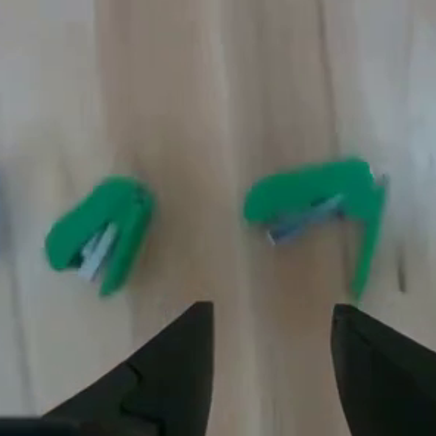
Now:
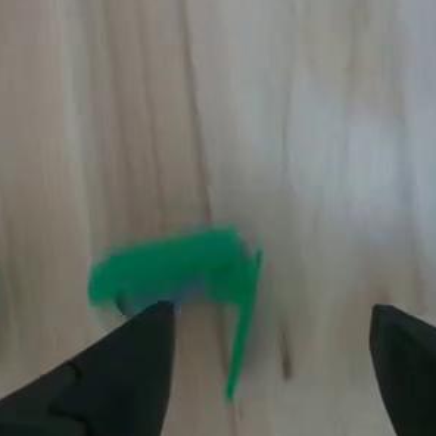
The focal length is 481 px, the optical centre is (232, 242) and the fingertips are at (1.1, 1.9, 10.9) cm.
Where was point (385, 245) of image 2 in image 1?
out of view
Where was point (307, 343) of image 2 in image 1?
[420, 261]
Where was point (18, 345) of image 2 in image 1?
[173, 259]
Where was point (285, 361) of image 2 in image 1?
[400, 275]
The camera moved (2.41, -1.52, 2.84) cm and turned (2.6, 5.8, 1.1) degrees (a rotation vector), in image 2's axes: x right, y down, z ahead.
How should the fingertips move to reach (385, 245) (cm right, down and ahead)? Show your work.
In image 1: out of view, so can't triangulate
Depth by eye ≈ 12.5 cm
Right of the camera = (x − centre x) × depth ÷ focal length = (385 − 232) × 12.5 ÷ 481 = 4.0 cm
Down from the camera = (y − centre y) × depth ÷ focal length = (245 − 242) × 12.5 ÷ 481 = 0.1 cm
Offset = (right, down, depth) − fingertips = (4.0, 0.1, 12.5) − (1.1, 1.9, 10.9) = (2.9, -1.8, 1.6) cm
Would closing now pinch that exact spot? no
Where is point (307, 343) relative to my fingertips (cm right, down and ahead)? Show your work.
In image 1: (420, 261)
Lens distortion: small
Without the rotation = (420, 261) rotated by (-2.6, -5.8, -1.1) degrees = (367, 279)
Disparity in y = 279 − 343 = -64 px
Pixels from centre = 279 − 242 = 37 px
Depth = (focal length × move down − pixels from centre × move ahead) ÷ disparity = (481 × (-1.52) − 37 × 2.84) ÷ (-64) = (-731.12 − 105.08) ÷ (-64) = -836.2 ÷ (-64) = 13.1 cm
Right of the camera = (x − centre x) × depth ÷ focal length = (307 − 232) × 13.1 ÷ 481 = 2.0 cm
Down from the camera = (y − centre y) × depth ÷ focal length = (343 − 242) × 13.1 ÷ 481 = 2.8 cm
Offset = (right, down, depth) − fingertips = (2.0, 2.8, 13.1) − (1.1, 1.9, 10.9) = (0.9, 0.9, 2.2) cm
Would closing now pinch that exact spot? no
